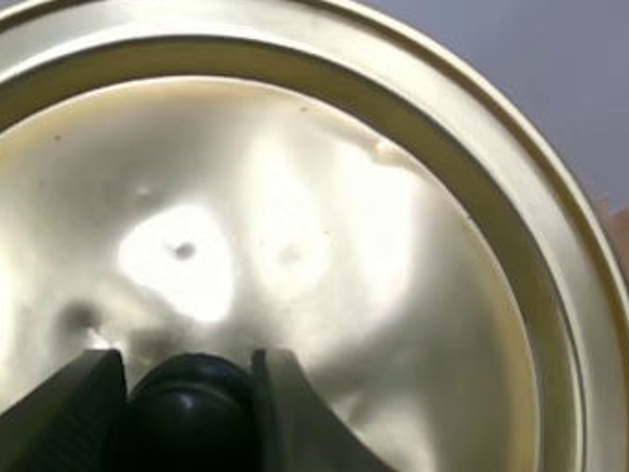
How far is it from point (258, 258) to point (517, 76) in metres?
0.252

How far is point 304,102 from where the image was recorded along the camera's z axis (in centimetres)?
14.7

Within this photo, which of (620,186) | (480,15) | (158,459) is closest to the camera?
(158,459)

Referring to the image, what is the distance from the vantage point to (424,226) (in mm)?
146

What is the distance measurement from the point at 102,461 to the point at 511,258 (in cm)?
8.4

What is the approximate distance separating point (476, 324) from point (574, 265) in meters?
0.022

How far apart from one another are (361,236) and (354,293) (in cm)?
1.2

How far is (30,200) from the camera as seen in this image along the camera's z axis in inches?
5.50

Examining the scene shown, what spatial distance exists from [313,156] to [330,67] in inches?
0.71

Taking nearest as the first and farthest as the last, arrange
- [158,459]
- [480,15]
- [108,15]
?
1. [158,459]
2. [108,15]
3. [480,15]

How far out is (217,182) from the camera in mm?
144

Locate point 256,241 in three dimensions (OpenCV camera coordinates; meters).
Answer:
(-0.012, 0.001, 0.144)

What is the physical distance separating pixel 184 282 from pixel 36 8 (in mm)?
61

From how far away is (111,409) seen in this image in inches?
4.48

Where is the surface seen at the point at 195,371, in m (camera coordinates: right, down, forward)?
(-0.020, 0.022, 0.119)

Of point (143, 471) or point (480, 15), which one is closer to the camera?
point (143, 471)

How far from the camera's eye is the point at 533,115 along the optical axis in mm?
381

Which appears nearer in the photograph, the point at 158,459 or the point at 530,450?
the point at 158,459

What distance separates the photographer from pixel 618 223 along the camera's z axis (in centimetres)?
45.4

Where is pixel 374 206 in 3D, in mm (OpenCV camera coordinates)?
(12, -6, 146)

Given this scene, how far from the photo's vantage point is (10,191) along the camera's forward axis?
139 mm

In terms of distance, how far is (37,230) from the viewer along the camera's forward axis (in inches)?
5.50

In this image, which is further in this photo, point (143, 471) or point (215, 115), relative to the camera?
point (215, 115)
